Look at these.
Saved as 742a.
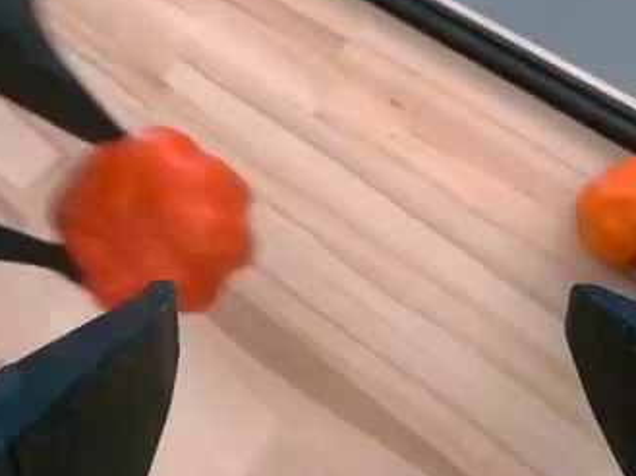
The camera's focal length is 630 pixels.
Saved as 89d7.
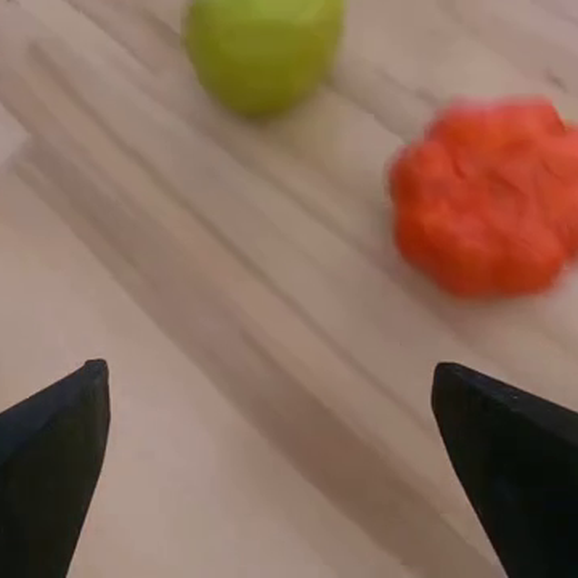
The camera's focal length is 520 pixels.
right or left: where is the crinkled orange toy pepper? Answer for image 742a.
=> Left
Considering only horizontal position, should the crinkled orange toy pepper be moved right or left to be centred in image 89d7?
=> Left
